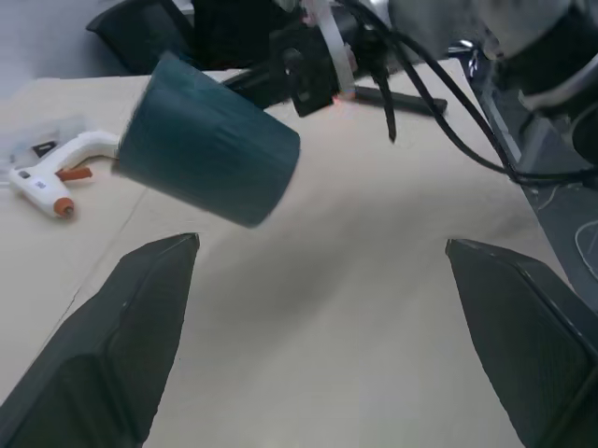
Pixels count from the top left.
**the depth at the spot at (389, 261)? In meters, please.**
~0.324 m

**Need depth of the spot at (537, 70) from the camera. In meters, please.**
~0.250 m

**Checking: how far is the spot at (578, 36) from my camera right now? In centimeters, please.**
~23.2 cm

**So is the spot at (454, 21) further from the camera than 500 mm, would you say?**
No

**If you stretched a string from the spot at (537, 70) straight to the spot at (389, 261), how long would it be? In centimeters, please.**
~17.9 cm

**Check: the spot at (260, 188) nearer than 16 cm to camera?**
No

